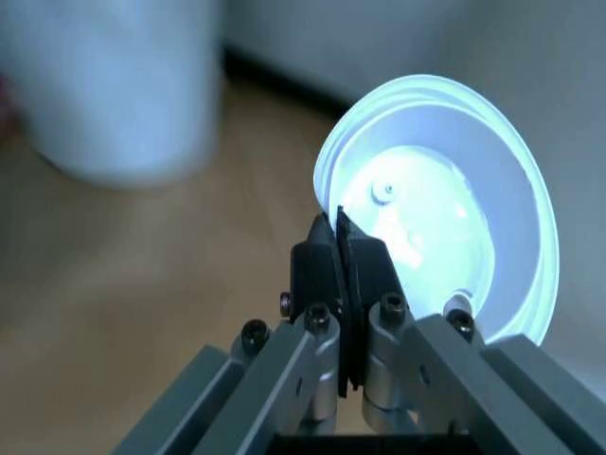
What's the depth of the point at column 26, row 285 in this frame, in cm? ~38.0 cm.
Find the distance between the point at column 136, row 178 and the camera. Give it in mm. ~532 mm.
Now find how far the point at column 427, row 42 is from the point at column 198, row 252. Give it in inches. ~23.9 in.
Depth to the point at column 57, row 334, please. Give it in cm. ~35.0 cm.
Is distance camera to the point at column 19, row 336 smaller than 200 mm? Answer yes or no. No.
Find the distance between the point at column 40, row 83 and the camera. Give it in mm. ~457 mm.
